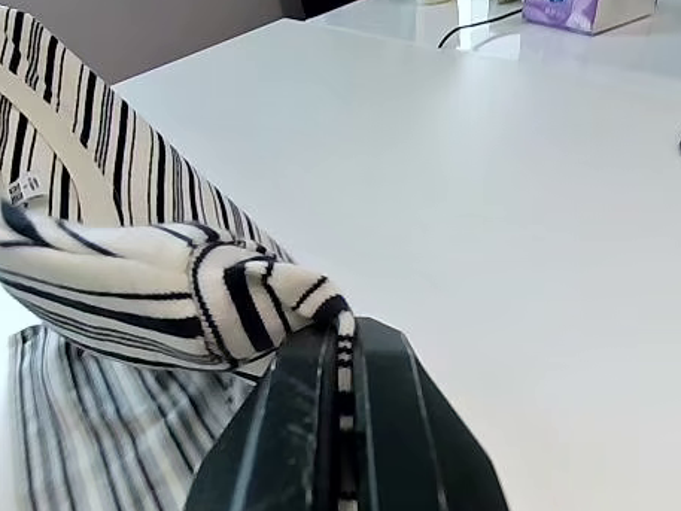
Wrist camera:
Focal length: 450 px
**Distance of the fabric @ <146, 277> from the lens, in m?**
Approximately 0.095 m.

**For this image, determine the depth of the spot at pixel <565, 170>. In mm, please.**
Roughly 381 mm from the viewpoint.

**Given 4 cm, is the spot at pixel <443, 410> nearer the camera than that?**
No

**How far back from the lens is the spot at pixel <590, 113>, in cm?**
That's 44.4 cm.

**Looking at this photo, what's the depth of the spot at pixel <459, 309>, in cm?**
It's 28.4 cm away.

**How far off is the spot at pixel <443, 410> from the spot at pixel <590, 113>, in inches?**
My estimate is 18.4 in.

